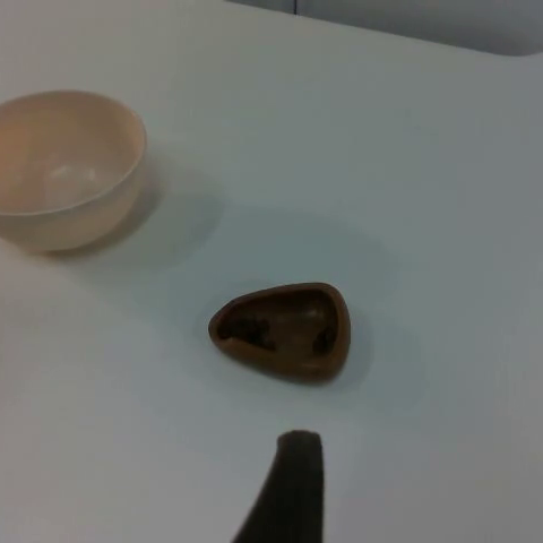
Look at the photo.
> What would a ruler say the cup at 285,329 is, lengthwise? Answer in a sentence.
The overall length of the cup at 285,329 works out to 9.5 cm.
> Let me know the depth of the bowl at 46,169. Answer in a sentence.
The camera sees the bowl at 46,169 at a depth of 57.6 cm.
